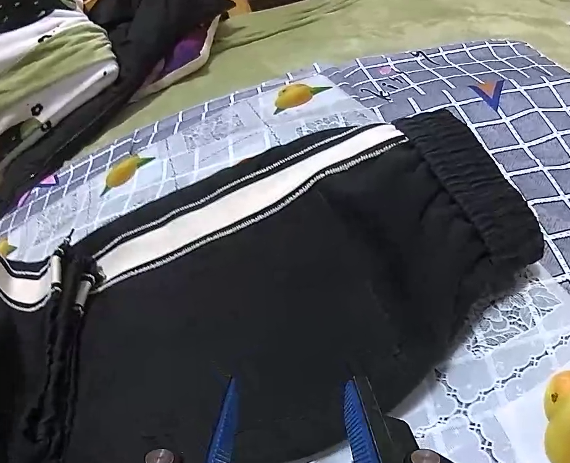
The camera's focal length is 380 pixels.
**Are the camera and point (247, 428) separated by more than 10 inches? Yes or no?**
No.

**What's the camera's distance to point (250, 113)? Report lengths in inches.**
Approx. 19.1 inches.

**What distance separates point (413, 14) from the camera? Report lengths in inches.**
Approx. 26.6 inches.

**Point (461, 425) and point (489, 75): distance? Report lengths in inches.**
Approx. 17.5 inches.

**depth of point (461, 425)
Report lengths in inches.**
Approx. 6.7 inches.

